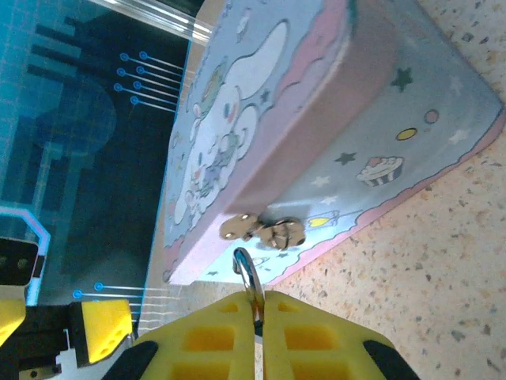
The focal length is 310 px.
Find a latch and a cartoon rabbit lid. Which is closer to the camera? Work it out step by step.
Latch: pixel (281, 235), depth ≈ 13.7 cm
Cartoon rabbit lid: pixel (247, 136), depth ≈ 11.0 cm
Comparison: 11.0 < 13.7
Answer: cartoon rabbit lid
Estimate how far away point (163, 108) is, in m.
0.752
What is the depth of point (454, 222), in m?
0.114
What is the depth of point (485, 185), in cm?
10.7
